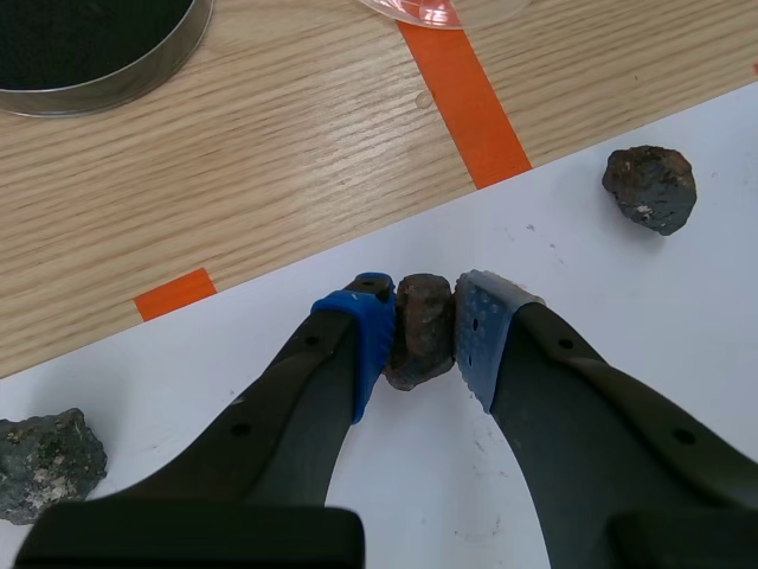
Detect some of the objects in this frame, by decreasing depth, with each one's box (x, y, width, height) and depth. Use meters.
orange tape strip: [399, 23, 133, 165], 0.145 m
dark gray rock: [384, 274, 71, 117], 0.142 m
round metal container: [0, 0, 213, 116], 0.131 m
dark gray rock: [603, 146, 93, 90], 0.130 m
orange tape strip: [134, 268, 83, 53], 0.125 m
white paper sheet: [0, 84, 758, 485], 0.124 m
dark gray rock: [0, 409, 107, 116], 0.097 m

